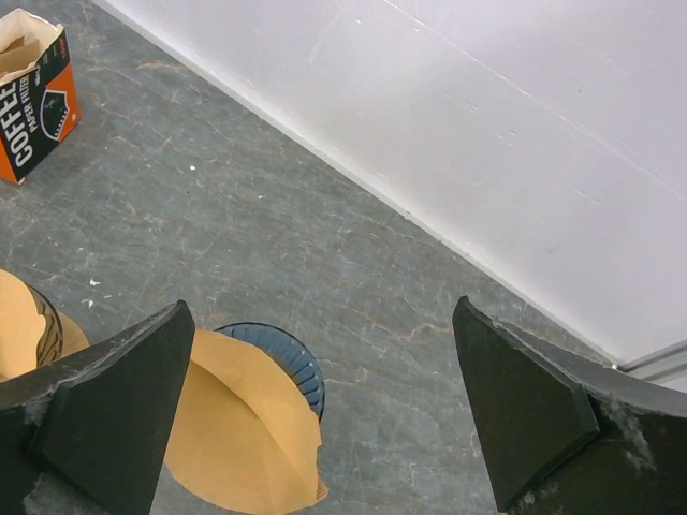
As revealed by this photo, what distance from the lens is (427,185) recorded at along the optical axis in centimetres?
66.2

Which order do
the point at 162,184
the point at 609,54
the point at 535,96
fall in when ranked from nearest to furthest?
the point at 609,54
the point at 535,96
the point at 162,184

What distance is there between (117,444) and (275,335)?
0.739 feet

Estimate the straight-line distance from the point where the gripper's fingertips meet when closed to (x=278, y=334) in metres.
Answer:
0.178

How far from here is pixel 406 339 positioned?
58.1cm

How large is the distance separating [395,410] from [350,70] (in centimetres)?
43.1

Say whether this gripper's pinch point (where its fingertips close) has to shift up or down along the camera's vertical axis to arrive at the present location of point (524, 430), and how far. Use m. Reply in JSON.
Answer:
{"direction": "down", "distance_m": 0.019}

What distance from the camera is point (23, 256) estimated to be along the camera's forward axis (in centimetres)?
48.5

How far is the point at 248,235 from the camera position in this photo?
1.929 feet

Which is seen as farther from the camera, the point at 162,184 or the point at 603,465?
the point at 162,184

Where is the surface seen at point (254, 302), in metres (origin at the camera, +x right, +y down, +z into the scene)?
(-0.104, 0.052, 0.542)

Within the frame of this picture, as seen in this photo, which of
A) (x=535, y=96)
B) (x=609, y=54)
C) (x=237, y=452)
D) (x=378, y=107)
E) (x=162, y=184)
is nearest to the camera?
(x=237, y=452)

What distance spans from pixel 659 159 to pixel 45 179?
688 millimetres

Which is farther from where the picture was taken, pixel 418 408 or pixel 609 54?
pixel 418 408

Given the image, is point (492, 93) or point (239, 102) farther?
point (239, 102)

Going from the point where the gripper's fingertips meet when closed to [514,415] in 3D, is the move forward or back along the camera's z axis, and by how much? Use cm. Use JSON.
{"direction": "back", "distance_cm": 4.5}

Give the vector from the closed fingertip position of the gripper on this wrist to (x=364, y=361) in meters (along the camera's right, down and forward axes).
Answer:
(0.031, 0.104, 0.397)

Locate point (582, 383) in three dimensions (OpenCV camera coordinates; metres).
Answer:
(0.042, 0.022, 0.083)

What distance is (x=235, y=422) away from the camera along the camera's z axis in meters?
0.290

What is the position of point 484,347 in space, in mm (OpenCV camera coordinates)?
(37, 24, 123)

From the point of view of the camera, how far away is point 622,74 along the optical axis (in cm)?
46.3

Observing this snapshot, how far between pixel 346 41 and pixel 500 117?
0.216 m

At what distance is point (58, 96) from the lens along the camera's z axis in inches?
20.89

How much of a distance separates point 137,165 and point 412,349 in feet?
1.382

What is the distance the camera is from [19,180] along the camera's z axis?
52.4cm

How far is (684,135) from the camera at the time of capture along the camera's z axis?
0.469 metres

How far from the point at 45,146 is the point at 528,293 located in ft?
2.191
